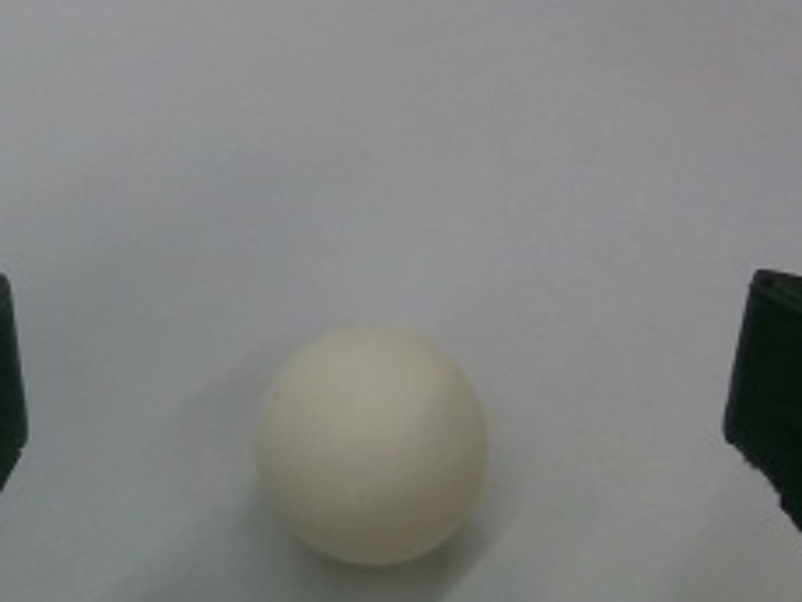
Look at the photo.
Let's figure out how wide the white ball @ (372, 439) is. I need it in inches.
Approximately 1.4 inches
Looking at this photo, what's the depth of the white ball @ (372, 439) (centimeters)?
Approximately 11.6 centimeters
